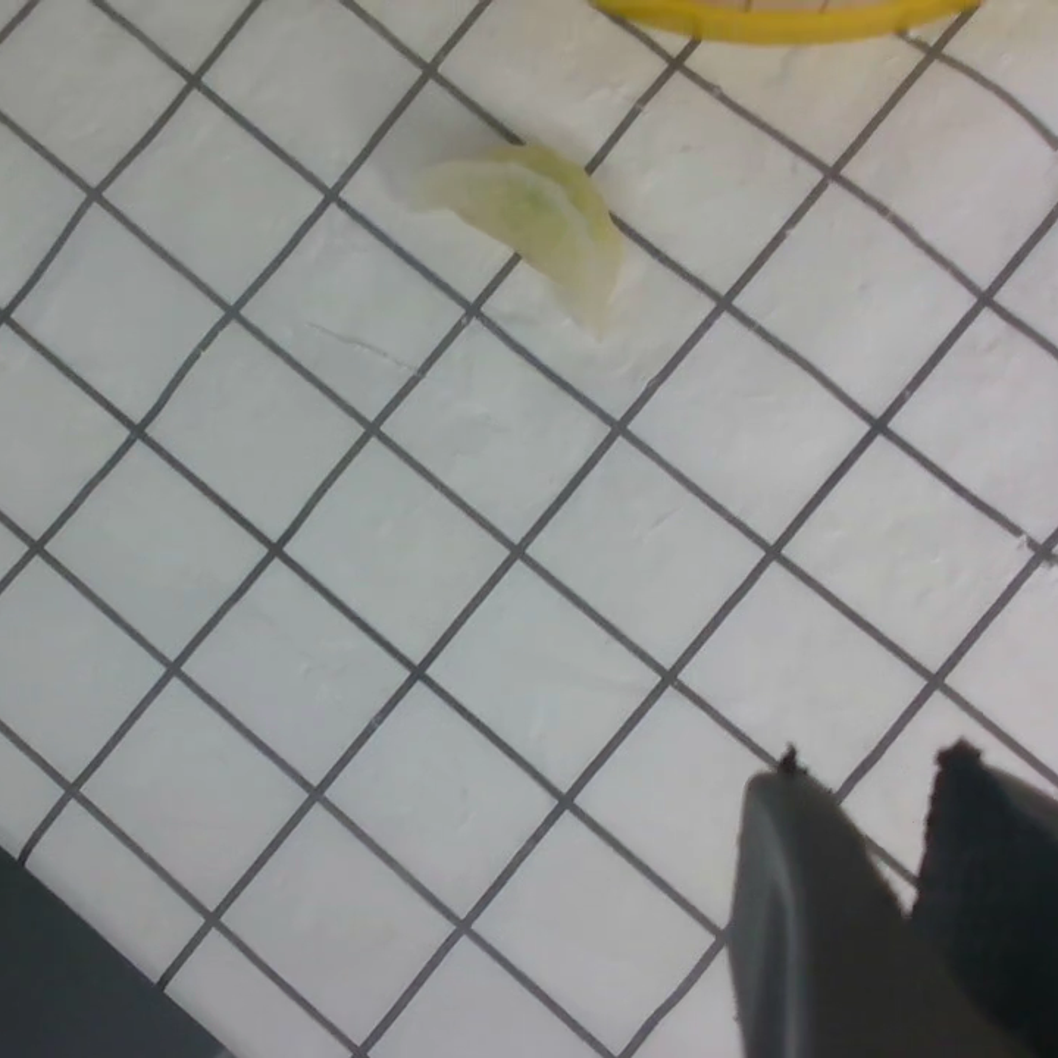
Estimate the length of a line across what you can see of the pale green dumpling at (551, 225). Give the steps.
Real size: about 5.0 cm
Opposite edges: (460, 159), (622, 276)
Size in the image = sqrt((622 - 460)^2 + (276 - 159)^2) = 200 px
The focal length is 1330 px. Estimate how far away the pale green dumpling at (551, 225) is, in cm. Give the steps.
Distance = focal length * real size / size in the image = 1330 * 5.0 / 200 = 33.2 cm
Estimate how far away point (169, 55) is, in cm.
36.1
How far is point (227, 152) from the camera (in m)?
0.356
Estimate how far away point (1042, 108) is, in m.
0.332
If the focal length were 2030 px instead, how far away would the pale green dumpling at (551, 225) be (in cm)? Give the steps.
Distance = focal length * real size / size in the image = 2030 * 5.0 / 200 = 50.8 cm
